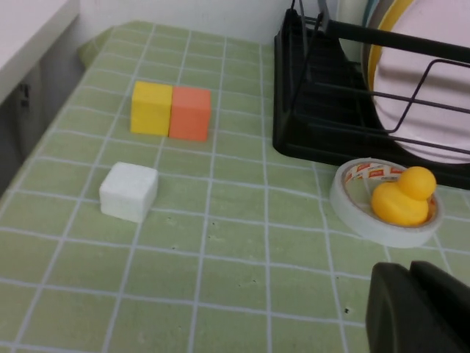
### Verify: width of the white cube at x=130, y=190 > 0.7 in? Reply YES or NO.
YES

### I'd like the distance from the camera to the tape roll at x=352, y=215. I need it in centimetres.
approx. 33.0 cm

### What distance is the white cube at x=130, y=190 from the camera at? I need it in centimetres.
approx. 29.4 cm

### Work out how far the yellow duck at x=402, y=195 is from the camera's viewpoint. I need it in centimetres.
approx. 33.8 cm

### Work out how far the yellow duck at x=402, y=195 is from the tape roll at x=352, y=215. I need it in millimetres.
approx. 43 mm

